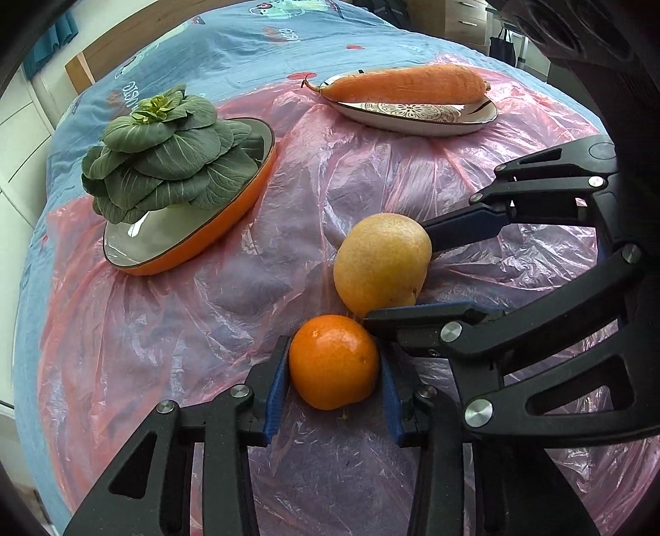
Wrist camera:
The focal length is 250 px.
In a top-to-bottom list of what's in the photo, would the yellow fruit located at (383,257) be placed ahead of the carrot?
no

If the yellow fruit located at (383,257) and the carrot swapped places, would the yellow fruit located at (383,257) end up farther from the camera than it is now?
yes

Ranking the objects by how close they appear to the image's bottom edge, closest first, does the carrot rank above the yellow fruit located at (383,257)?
no

